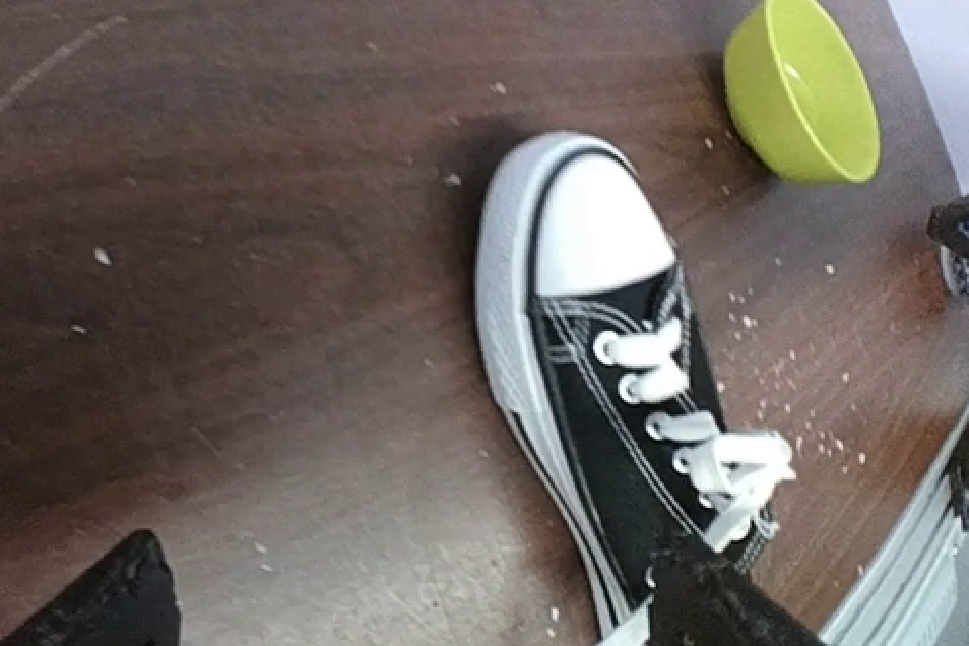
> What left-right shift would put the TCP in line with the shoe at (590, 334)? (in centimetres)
right: 5.4
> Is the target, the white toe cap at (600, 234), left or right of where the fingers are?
right
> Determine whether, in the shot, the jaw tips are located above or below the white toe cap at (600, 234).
Below
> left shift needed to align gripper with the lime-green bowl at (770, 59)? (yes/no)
No
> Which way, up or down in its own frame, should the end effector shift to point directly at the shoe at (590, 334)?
down
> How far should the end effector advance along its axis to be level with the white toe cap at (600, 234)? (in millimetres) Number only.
132
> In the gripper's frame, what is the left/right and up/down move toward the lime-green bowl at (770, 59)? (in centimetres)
right: 16.8 and up: 3.9
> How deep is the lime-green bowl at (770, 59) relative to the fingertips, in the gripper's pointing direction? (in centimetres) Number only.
23.2
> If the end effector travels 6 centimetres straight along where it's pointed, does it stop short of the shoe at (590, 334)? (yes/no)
Yes
